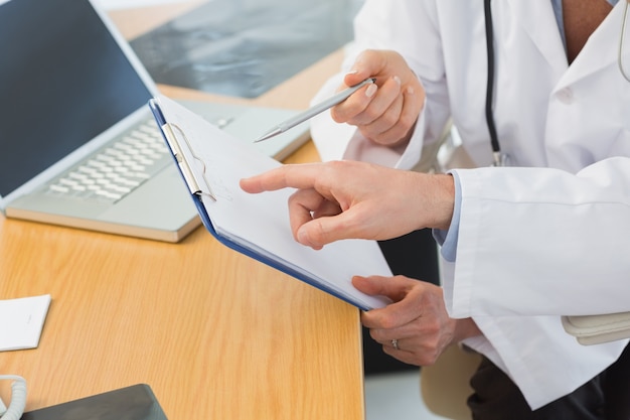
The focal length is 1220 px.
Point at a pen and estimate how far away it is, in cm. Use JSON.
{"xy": [314, 110], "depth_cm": 119.3}
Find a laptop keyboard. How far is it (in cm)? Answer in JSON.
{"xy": [116, 167], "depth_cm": 135.1}
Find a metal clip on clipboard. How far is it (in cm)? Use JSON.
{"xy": [185, 163], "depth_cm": 103.3}
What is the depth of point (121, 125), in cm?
141.8
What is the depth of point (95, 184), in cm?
132.0
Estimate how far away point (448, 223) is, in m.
1.14
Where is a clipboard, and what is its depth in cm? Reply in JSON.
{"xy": [262, 211], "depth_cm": 110.1}
